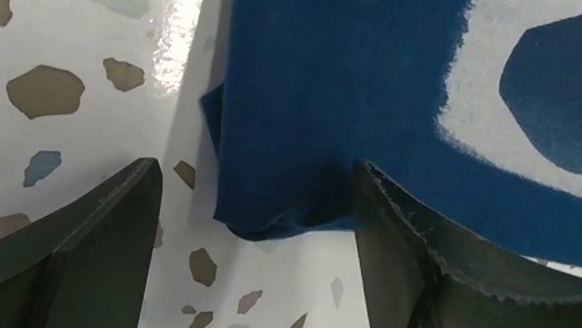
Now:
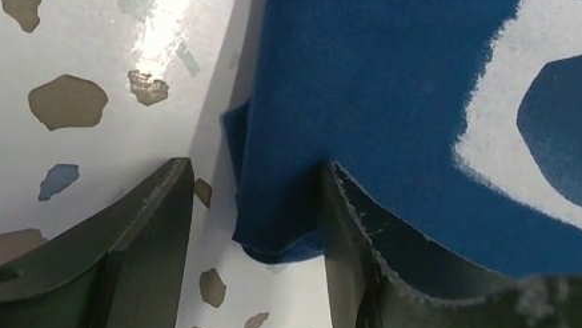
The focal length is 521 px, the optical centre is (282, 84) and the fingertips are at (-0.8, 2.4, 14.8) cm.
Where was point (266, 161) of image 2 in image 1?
[243, 141]
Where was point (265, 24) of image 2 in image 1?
[232, 5]
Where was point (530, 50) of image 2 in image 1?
[508, 18]
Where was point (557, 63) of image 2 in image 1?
[537, 29]
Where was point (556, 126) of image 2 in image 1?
[541, 92]
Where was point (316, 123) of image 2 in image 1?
[292, 102]
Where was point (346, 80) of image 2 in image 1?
[318, 57]
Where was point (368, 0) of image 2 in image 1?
out of view
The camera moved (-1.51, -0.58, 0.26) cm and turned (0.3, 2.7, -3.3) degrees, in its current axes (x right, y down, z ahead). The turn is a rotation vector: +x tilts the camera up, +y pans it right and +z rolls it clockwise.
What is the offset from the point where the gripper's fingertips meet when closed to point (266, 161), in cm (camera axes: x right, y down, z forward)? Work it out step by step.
Match in image 1: (243, 141)
Lens distortion: small
With the camera's turn undone = (243, 141) rotated by (-0.3, -2.7, 3.3) degrees = (215, 141)
Parallax in x = 215 − 266 = -51 px
Pixels from centre = 215 − 282 = -67 px
Depth = (focal length × move right − pixels from centre × move ahead) / parallax = (521 × (-1.51) − (-67) × 0.26) / (-51) = (-786.71 − (-17.42)) / (-51) = -769.29 / (-51) = 15.1 cm
Right of the camera = (x − centre x) × depth / focal length = (266 − 282) × 15.1 / 521 = -0.5 cm
Down from the camera = (y − centre y) × depth / focal length = (161 − 84) × 15.1 / 521 = 2.2 cm
From the fingertips = (right, down, depth) − fingertips = (-0.5, 2.2, 15.1) − (-0.8, 2.4, 14.8) = (0.3, -0.2, 0.3) cm
Would the fingertips close on that exact spot? yes
